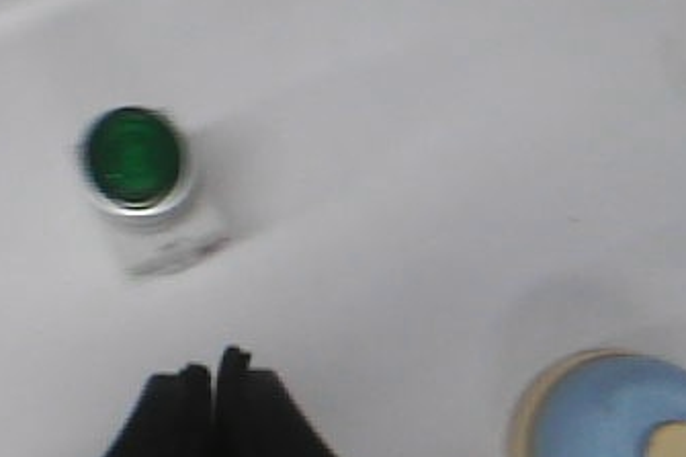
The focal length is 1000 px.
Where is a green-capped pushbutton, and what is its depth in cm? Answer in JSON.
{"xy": [136, 160], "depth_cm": 22.5}
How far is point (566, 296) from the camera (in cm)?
30.2
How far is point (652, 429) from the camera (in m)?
0.259
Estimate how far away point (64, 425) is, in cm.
29.2
